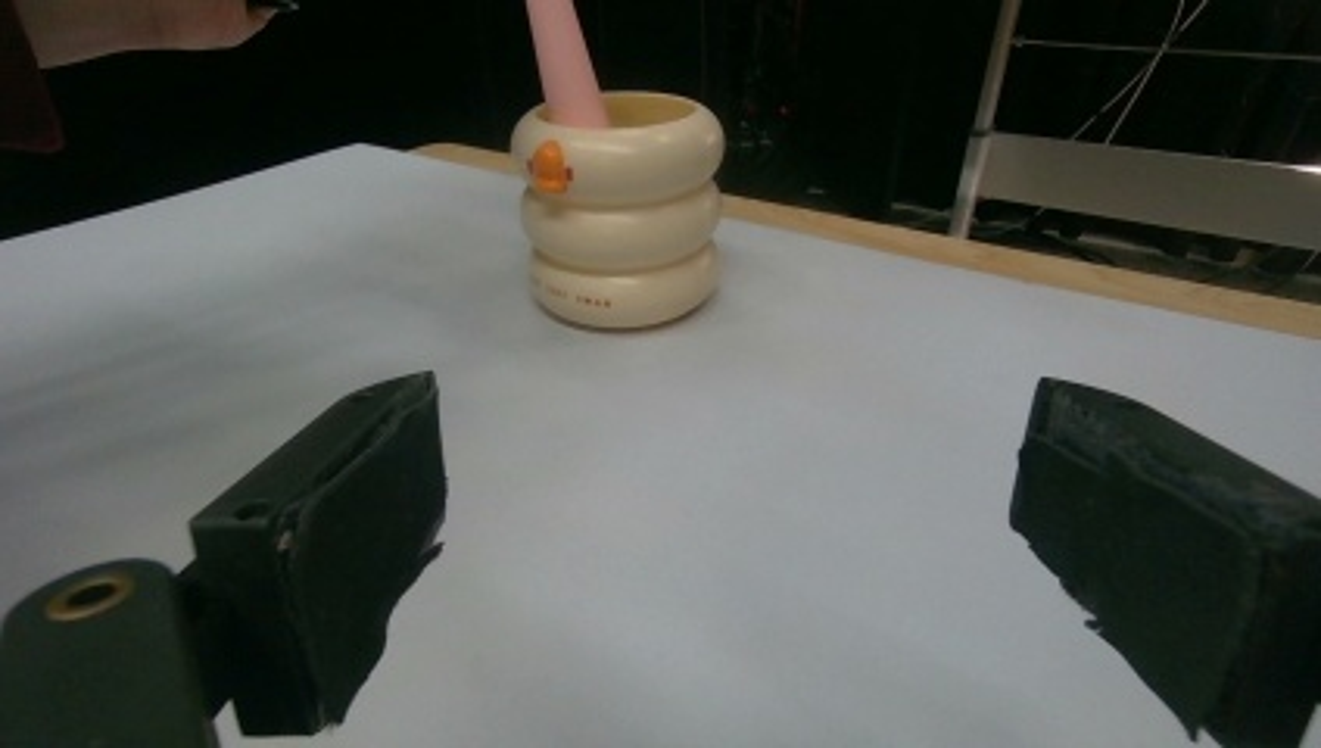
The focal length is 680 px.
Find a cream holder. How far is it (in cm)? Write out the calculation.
Position in the image: (621, 194)
Edges: (521, 211), (718, 211)
Apparent size = 718 - 521 = 197 px
Physical size ~ 9.5 cm
Distance from the camera = focal length * physical size / apparent size = 680 * 9.5 / 197 = 32.8 cm
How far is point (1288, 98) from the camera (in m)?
1.474
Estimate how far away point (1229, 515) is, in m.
0.061
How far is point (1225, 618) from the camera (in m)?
0.062
